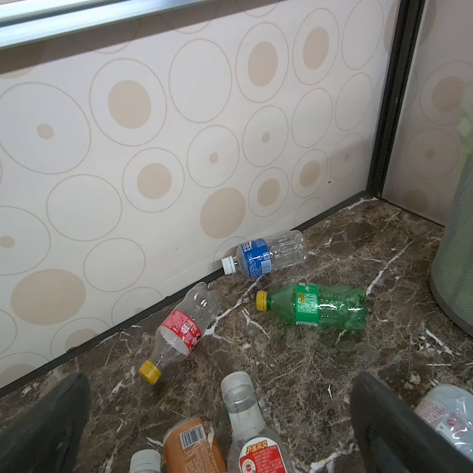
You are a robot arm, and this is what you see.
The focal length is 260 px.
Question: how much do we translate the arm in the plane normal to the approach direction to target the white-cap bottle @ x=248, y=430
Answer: Roughly 3 cm right and 22 cm down.

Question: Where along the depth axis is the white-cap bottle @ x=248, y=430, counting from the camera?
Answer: Around 29 cm.

